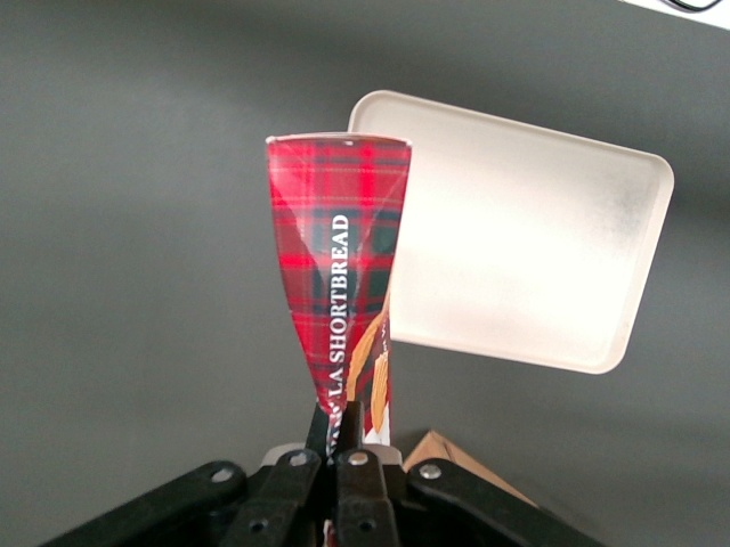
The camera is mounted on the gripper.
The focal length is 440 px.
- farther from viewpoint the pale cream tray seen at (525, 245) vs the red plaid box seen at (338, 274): pale cream tray
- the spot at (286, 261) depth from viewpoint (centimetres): 12.5
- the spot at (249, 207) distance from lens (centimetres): 48.6
